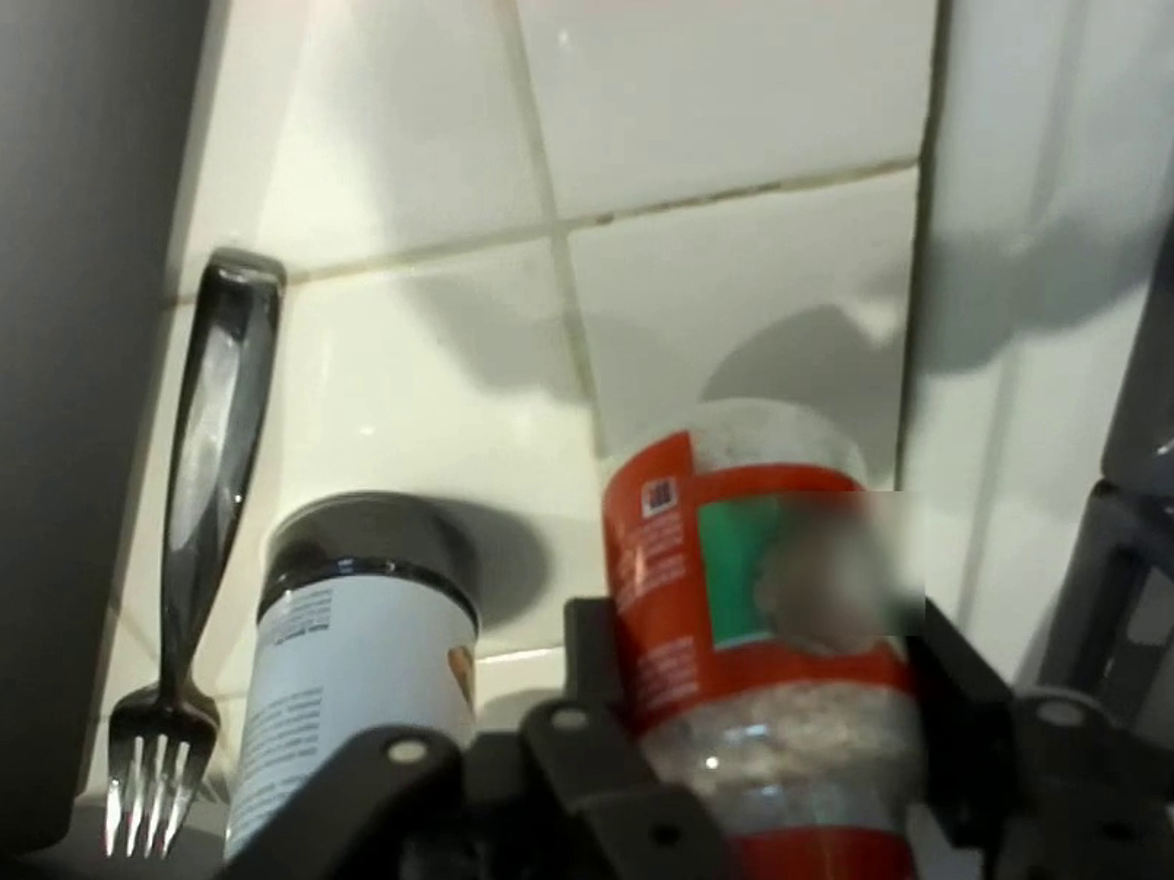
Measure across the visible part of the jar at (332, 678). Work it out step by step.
Physical size: about 4.1 cm
Opposite edges: (254, 667), (471, 698)
Size in pixels = sqrt((471 - 254)^2 + (698 - 667)^2) = 219 px
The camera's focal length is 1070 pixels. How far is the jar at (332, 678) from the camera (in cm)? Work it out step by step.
Distance from the camera = focal length * physical size / size in pixels = 1070 * 4.1 / 219 = 20.0 cm
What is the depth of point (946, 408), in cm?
21.6
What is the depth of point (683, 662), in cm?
14.3
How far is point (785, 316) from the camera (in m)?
0.191
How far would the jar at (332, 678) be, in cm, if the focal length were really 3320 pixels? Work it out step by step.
Distance from the camera = focal length * physical size / size in pixels = 3320 * 4.1 / 219 = 62.2 cm
